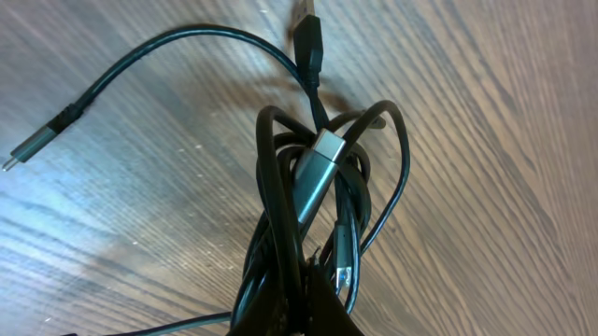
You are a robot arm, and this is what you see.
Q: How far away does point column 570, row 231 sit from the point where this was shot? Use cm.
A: about 32.5 cm
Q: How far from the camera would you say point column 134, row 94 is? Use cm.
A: about 16.8 cm
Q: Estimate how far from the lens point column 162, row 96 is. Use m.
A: about 0.173 m
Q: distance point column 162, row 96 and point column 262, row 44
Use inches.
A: about 2.5 in
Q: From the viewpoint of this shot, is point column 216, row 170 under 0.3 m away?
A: yes
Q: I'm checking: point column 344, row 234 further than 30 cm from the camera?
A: no
